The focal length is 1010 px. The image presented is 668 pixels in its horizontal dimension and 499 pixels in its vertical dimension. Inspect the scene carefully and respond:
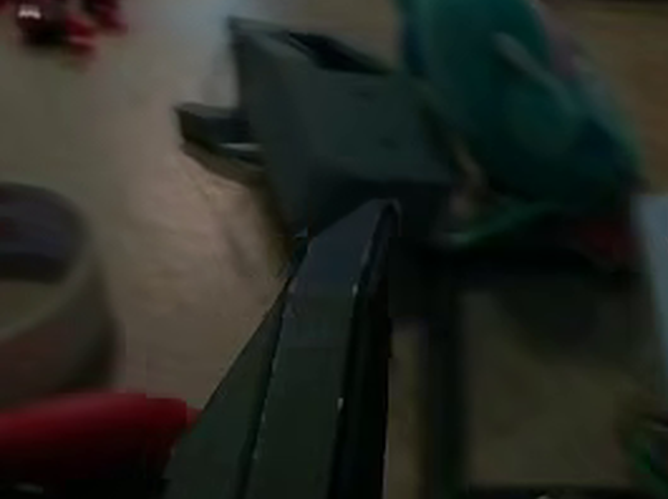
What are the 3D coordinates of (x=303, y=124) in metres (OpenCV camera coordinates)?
(-0.008, -0.032, 0.266)

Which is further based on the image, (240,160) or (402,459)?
(240,160)

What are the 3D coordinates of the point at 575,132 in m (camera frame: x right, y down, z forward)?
(0.061, -0.029, 0.253)

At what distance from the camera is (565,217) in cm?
28.1

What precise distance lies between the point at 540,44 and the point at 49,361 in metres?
0.139

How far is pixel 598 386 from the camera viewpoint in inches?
9.25

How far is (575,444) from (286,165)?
0.343 ft

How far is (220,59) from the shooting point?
411 mm

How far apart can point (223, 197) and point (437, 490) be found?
141 mm

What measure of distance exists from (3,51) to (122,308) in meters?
0.197

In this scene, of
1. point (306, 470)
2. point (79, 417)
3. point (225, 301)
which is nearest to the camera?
point (306, 470)

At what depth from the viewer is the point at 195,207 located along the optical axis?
1.038 ft

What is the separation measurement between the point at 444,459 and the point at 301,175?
8.5 centimetres

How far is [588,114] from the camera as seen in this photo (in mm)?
256

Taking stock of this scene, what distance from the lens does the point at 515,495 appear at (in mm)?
207

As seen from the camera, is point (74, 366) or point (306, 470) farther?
point (74, 366)

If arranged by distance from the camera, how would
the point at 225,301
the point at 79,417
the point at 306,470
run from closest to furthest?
1. the point at 306,470
2. the point at 79,417
3. the point at 225,301

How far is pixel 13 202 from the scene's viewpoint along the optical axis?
291 millimetres

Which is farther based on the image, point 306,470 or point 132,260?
point 132,260

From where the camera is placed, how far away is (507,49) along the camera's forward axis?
0.787 feet

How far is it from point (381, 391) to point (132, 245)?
22.2cm

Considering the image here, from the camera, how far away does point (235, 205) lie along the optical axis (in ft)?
1.038

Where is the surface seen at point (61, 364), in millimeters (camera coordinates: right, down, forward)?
(-62, 26, 249)
